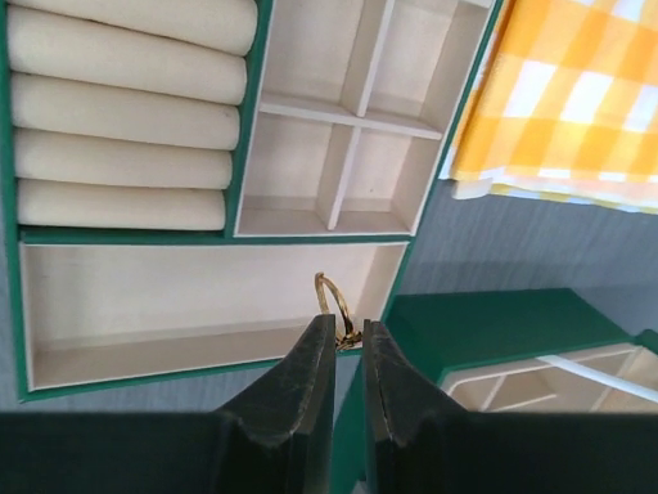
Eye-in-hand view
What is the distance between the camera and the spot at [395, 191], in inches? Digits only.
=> 9.0
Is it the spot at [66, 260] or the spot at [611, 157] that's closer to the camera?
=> spot at [66, 260]
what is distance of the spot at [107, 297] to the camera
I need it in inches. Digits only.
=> 7.8
